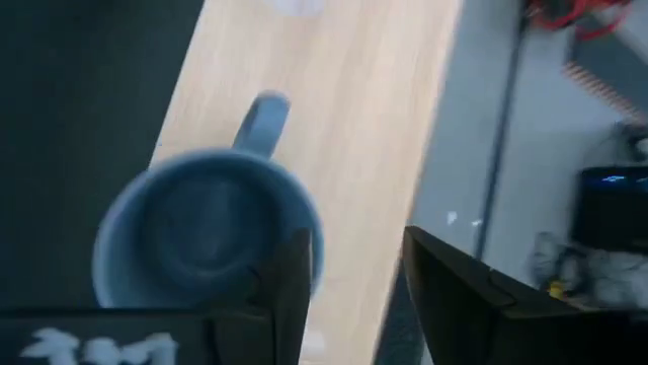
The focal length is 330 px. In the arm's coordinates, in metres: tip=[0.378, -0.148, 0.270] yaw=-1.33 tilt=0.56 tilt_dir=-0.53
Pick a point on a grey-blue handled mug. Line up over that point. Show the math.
Grey-blue handled mug: pixel (204, 214)
Going straight down, the gripper lands at: (268, 215)
Gap right in the picture ≈ -0.043 m
Gap up in the picture ≈ 0.002 m
Picture right, in the arm's axes = (cos(yaw), sin(yaw)) = (cos(-1.33), sin(-1.33)) = (0.238, -0.971)
Picture up, in the arm's axes = (-sin(yaw), cos(yaw)) = (0.971, 0.238)
Move = gap right * picture right + gap up * picture up = -0.043 * (0.238, -0.971) + 0.002 * (0.971, 0.238) = (-0.008, 0.042) m
Goal = tip + move = (0.378, -0.148) + (-0.008, 0.042) = (0.370, -0.106) m
Distance to move = sqrt((-0.008)^2 + 0.042^2) = 0.043 m
Lined up before the move (within 0.02 m)? 0.043 >= 0.02, so no
